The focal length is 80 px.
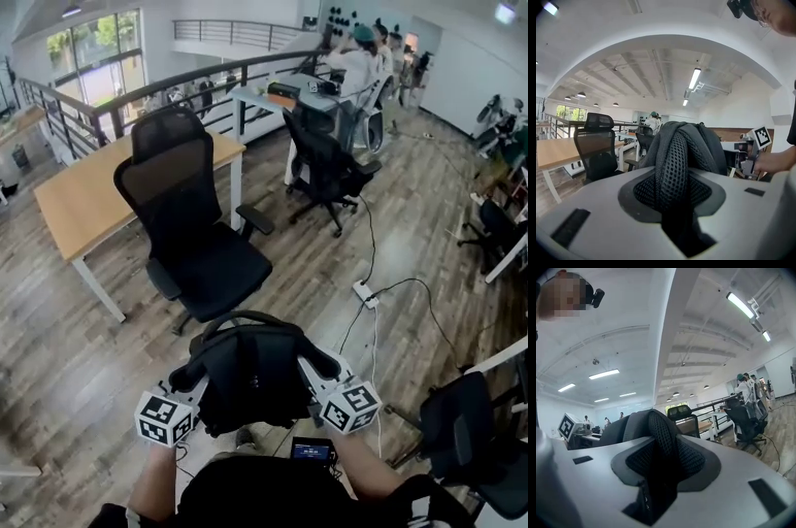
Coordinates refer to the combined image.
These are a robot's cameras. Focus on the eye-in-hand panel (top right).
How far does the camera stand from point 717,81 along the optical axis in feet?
7.874

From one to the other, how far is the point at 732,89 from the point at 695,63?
5.498ft

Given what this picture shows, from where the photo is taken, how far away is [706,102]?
15.656 feet

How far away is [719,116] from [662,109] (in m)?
4.694

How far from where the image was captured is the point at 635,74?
368.1cm

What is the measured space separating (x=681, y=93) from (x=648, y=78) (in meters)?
2.332

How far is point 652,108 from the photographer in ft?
21.679

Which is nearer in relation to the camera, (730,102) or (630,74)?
(730,102)

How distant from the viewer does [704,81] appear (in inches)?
106.79

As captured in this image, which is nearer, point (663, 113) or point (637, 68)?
point (637, 68)

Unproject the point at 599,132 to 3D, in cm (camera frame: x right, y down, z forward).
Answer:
(-76.3, 2.7, 72.7)

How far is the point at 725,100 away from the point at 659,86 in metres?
4.009

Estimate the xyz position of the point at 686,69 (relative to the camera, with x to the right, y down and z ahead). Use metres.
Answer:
(0.803, -2.441, 2.554)

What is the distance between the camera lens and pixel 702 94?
12.565 feet

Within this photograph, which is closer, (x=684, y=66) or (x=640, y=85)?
(x=684, y=66)

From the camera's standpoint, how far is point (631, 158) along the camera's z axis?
2.239 meters

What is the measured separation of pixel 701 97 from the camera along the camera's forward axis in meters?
4.285
